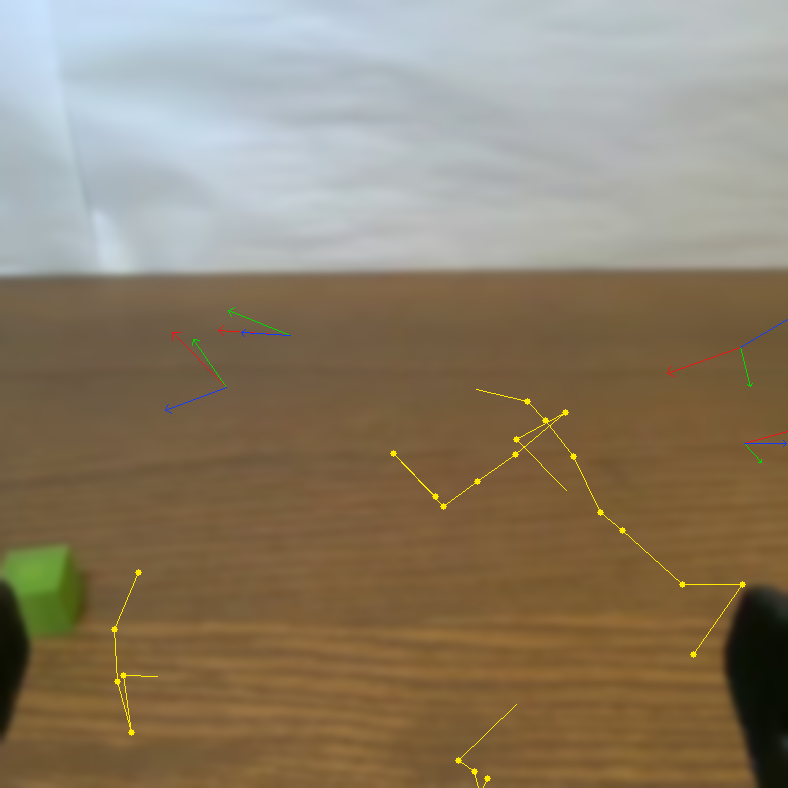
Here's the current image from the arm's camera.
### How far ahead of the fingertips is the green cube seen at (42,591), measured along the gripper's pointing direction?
I'd say 12.4 cm.

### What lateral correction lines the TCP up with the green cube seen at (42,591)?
Approximately 14.5 cm left.

